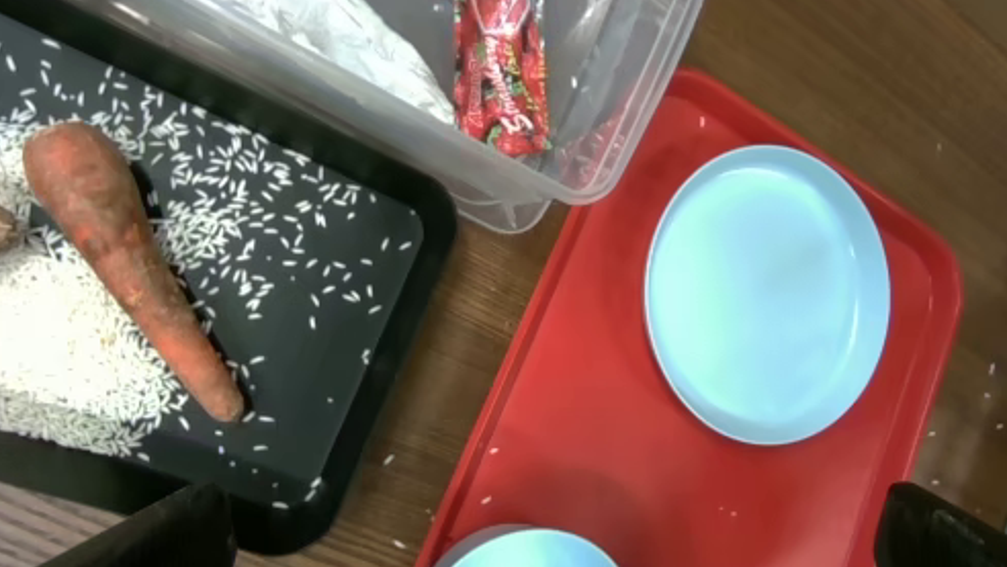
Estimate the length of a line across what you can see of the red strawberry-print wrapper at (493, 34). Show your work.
Physical size ≈ 4.6 cm
Endpoints: (455, 35), (539, 33)
Size in pixels = √((539 − 455)² + (35 − 33)²) = 84 px
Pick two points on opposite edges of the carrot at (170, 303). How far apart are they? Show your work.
Physical size ≈ 14.1 cm
Endpoints: (46, 129), (242, 404)
Size in pixels = √((242 − 46)² + (404 − 129)²) = 338 px
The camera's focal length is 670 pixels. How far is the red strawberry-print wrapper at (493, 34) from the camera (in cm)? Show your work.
Depth = focal length × physical size ÷ size in pixels = 670 × 4.6 ÷ 84 = 36.7 cm
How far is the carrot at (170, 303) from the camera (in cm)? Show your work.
Depth = focal length × physical size ÷ size in pixels = 670 × 14.1 ÷ 338 = 27.9 cm
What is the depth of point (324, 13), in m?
0.327
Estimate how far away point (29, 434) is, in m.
0.289
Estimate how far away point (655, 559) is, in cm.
39.9
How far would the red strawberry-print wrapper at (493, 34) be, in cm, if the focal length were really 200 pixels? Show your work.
Depth = focal length × physical size ÷ size in pixels = 200 × 4.6 ÷ 84 = 11.0 cm
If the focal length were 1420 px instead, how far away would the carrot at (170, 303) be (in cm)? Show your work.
Depth = focal length × physical size ÷ size in pixels = 1420 × 14.1 ÷ 338 = 59.2 cm
